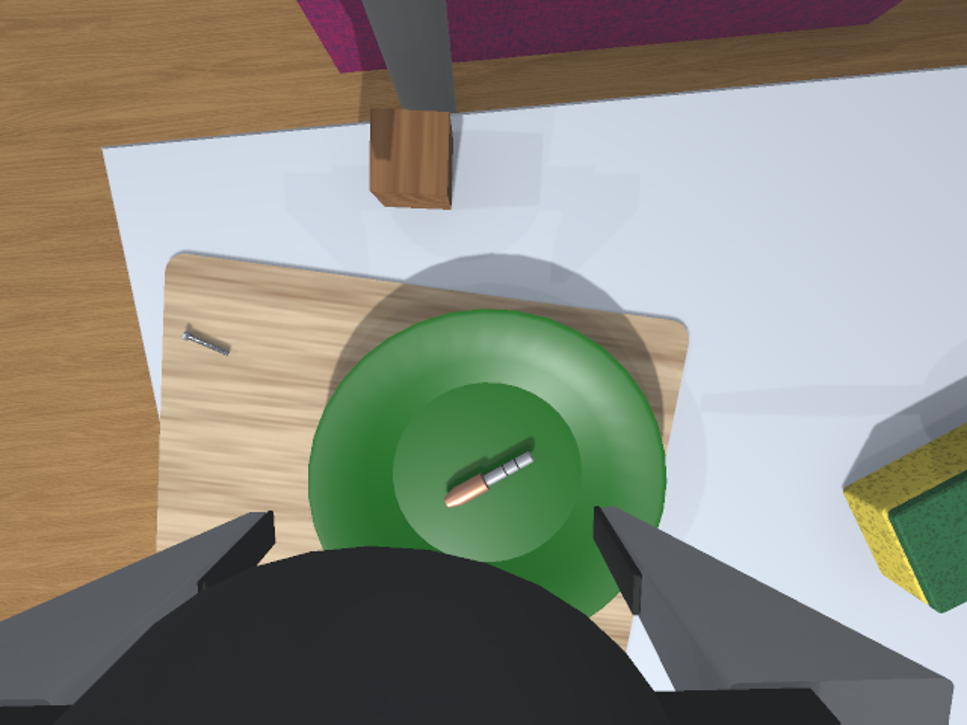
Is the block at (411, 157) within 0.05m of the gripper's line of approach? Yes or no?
no
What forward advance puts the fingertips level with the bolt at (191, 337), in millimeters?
128mm.
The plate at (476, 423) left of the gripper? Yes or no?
no
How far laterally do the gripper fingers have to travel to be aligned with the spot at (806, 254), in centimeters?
It's 19.4cm to the right.
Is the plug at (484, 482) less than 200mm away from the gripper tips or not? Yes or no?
yes
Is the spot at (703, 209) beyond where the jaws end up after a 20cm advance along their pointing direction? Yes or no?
no
